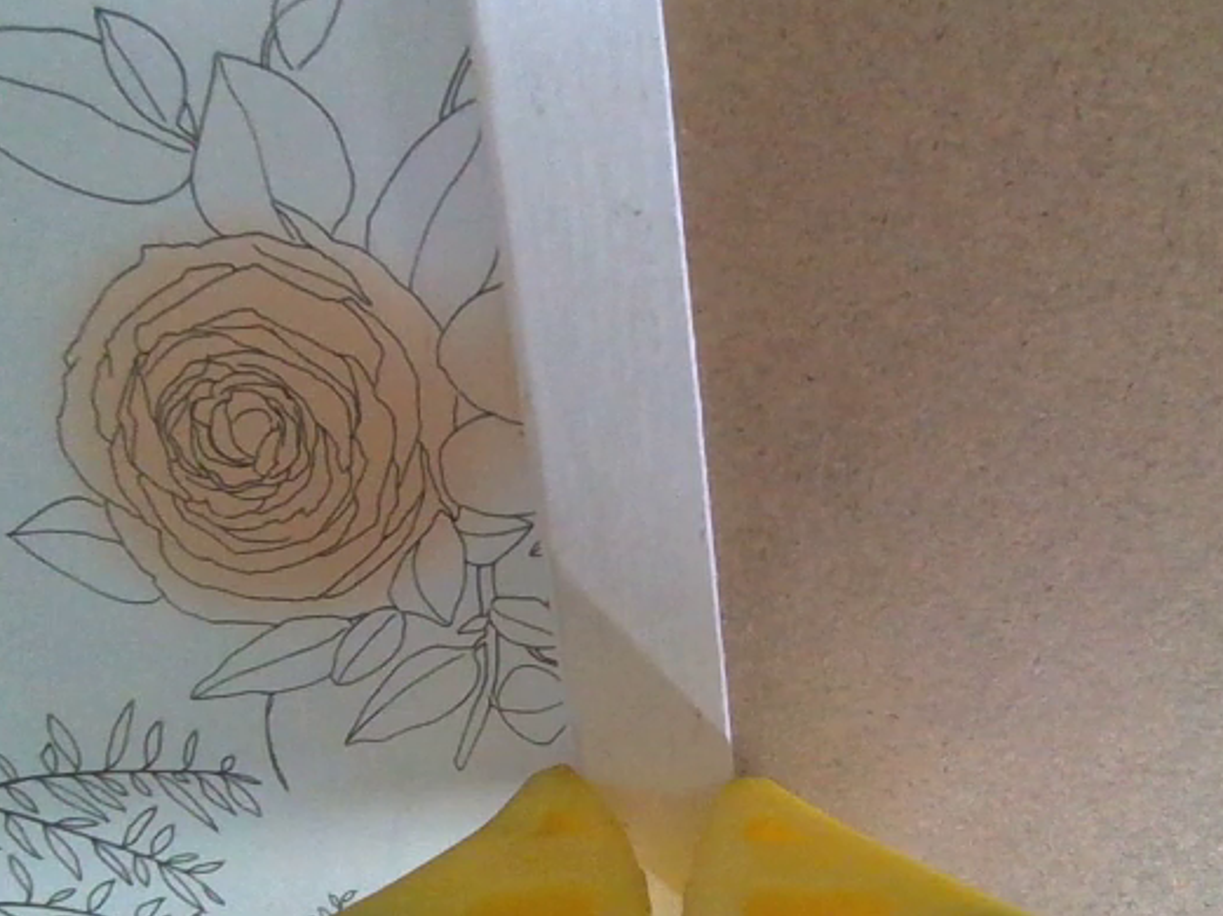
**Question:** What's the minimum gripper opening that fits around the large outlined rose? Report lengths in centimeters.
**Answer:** Roughly 4 cm.

